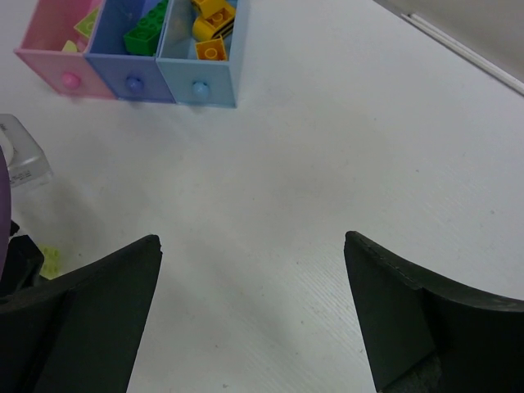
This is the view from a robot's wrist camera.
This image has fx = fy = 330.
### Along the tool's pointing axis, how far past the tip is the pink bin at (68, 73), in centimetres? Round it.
25

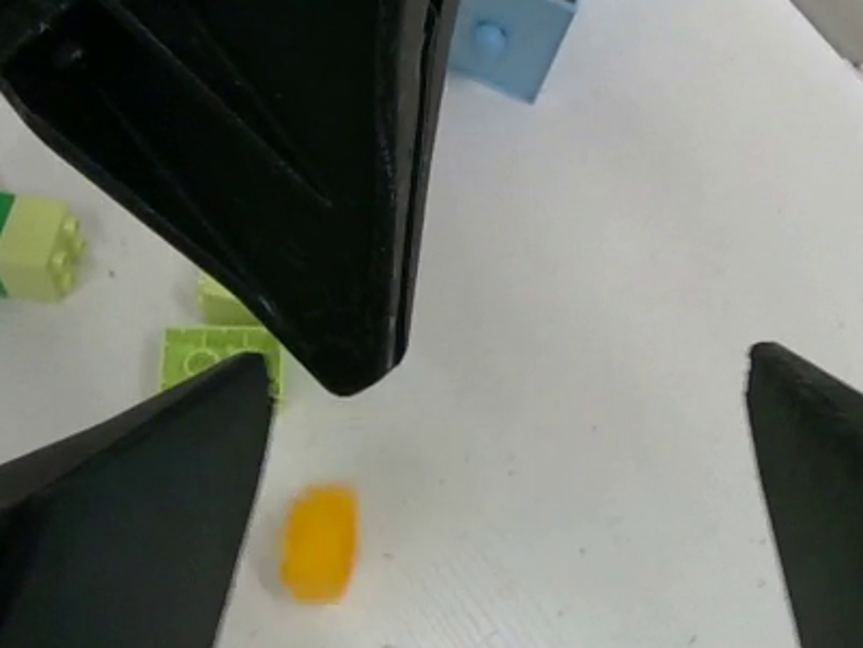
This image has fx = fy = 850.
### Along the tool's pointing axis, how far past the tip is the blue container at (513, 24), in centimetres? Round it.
30

